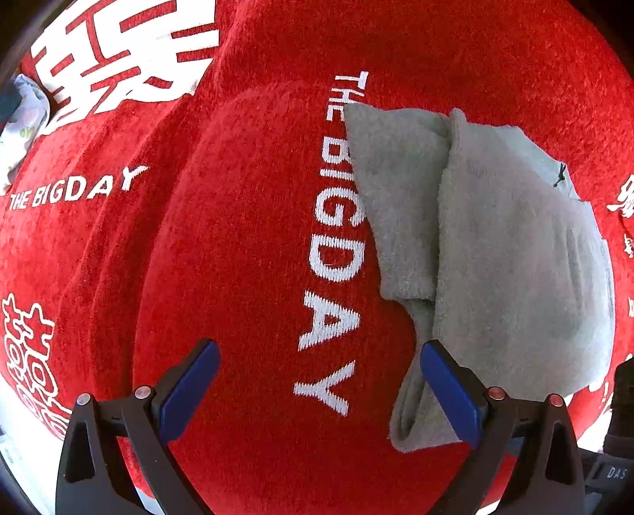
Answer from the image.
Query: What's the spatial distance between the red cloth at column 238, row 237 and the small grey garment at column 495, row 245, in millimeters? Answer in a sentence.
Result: The vector from the red cloth at column 238, row 237 to the small grey garment at column 495, row 245 has a length of 173 millimeters.
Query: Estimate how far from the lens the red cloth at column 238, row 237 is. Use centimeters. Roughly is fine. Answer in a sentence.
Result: The range from the camera to the red cloth at column 238, row 237 is 15 centimeters.
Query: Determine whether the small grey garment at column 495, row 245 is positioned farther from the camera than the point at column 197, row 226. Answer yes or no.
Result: no
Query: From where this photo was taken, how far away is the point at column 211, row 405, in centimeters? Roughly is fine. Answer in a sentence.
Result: The range from the camera to the point at column 211, row 405 is 13 centimeters.
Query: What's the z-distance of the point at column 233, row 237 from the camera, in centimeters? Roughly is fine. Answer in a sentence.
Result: The point at column 233, row 237 appears at a camera distance of 15 centimeters.
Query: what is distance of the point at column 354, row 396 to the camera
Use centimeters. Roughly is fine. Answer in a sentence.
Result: The point at column 354, row 396 is at a depth of 13 centimeters.
